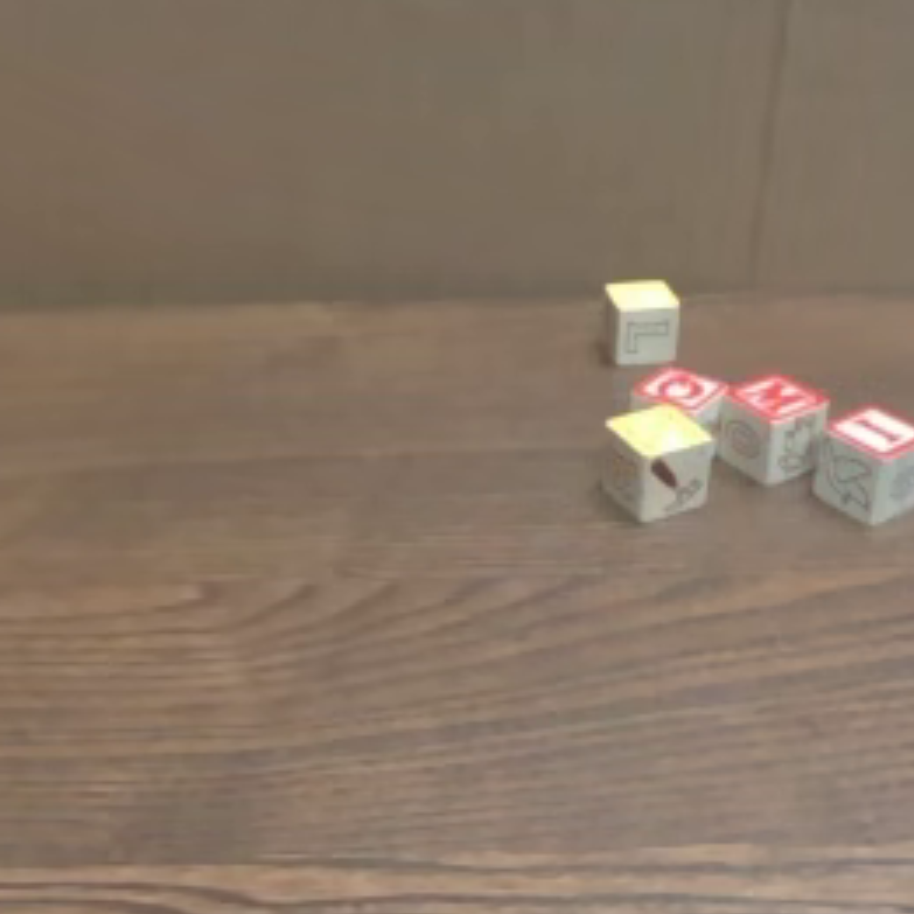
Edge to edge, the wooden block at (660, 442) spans 4 centimetres.
